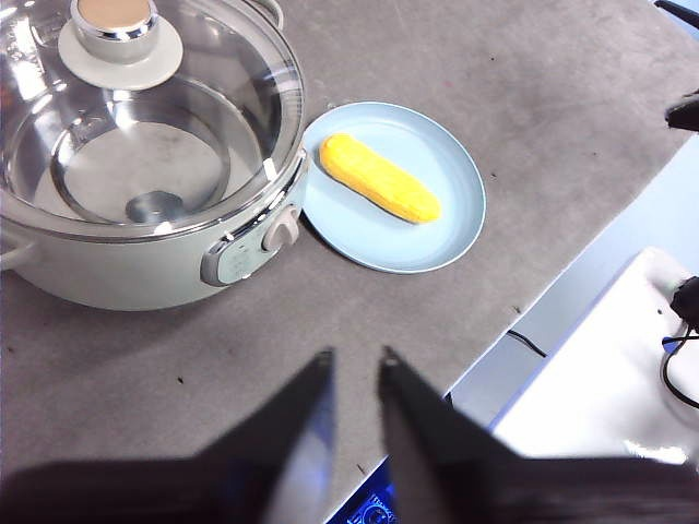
Between the surface at (18, 416) and the lid at (165, 143), how far is it? -> around 9.4 inches
Answer this for the image: the surface at (289, 157) closer to the camera than the lid at (165, 143)? (yes/no) -> yes
Relative to the camera, is the surface at (659, 411) nearer than the surface at (18, 416)? (yes/no) -> no
What's the distance to the surface at (167, 190) from the camera position? -> around 16.3 inches
Could you check which is nearer to the camera, the surface at (609, 214) or the surface at (27, 38)? -> the surface at (27, 38)
